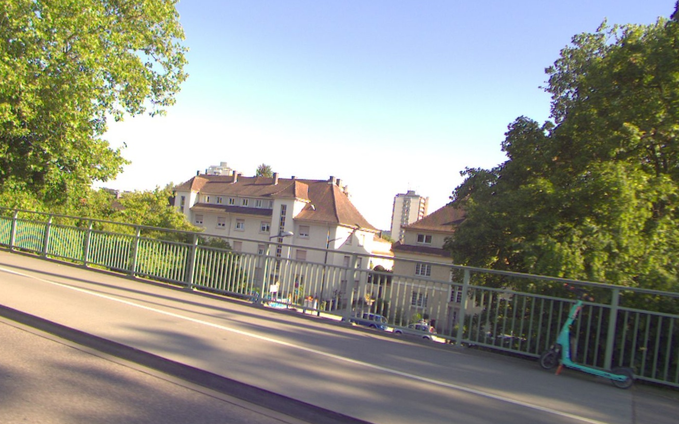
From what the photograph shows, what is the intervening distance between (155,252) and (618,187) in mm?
13944

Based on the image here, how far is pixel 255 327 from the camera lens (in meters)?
8.15

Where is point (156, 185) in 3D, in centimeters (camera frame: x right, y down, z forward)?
(-790, -110, 2158)

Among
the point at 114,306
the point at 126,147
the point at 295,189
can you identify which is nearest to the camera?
the point at 114,306

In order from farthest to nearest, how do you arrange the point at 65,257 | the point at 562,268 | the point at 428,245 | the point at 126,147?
the point at 428,245
the point at 126,147
the point at 65,257
the point at 562,268

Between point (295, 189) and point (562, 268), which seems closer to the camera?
point (562, 268)

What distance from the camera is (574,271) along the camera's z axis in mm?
8593

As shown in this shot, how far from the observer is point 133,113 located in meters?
23.1

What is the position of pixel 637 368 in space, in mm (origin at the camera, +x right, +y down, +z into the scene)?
(4116, 2117, 7409)

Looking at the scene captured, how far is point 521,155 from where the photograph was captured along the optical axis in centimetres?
1775

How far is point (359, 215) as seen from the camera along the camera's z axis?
68.1m

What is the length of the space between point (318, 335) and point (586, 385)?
3.78 metres

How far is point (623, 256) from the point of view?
8444 mm

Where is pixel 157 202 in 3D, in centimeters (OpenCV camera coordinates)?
(-787, -38, 2160)

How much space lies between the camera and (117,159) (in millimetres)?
20506

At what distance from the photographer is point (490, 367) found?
7.37 metres

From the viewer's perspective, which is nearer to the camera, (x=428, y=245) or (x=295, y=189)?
(x=428, y=245)

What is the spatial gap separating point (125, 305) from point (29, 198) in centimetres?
1320

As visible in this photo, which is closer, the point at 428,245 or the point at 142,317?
the point at 142,317

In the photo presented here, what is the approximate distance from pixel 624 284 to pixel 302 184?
60973mm

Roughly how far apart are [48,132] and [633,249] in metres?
20.0

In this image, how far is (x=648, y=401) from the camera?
21.4 feet

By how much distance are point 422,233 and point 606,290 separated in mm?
49332
